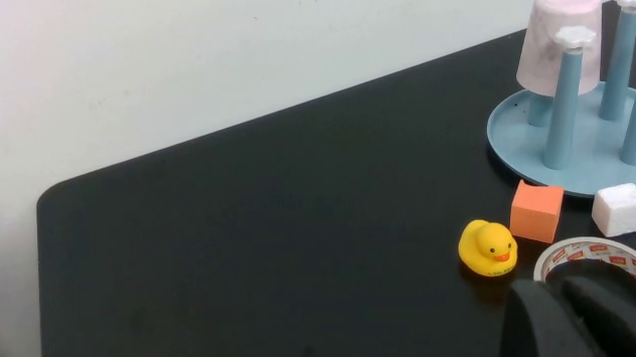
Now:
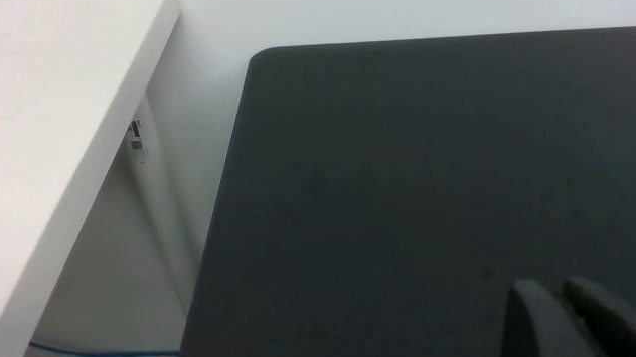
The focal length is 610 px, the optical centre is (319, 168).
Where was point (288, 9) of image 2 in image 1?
[61, 144]
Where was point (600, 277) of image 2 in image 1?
[394, 322]
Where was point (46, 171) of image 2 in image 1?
out of view
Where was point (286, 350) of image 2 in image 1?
out of view
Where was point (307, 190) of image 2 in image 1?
[131, 327]
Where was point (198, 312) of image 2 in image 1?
out of view
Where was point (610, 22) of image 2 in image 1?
[351, 81]
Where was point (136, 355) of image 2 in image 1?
out of view
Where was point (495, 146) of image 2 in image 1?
[288, 226]
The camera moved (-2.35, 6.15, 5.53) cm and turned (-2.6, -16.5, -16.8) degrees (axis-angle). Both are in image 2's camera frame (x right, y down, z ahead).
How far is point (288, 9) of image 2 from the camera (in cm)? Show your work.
Same point in image 1: (61, 144)
Lens distortion: small
Without the rotation = (61, 144) rotated by (2.6, 16.5, 16.8) degrees = (267, 75)
Disparity in y = 75 - 9 = 66 px
Pixels from centre = 75 - 168 = -93 px
Depth = (focal length * move down - pixels from centre * move ahead) / disparity = (610 * 6.15 - (-93) * 5.53) / 66 = (3751.5 - (-514.29)) / 66 = 4265.79 / 66 = 64.6 cm
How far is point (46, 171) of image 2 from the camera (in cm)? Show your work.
Same point in image 1: out of view, so can't triangulate
Depth by eye: about 41.8 cm
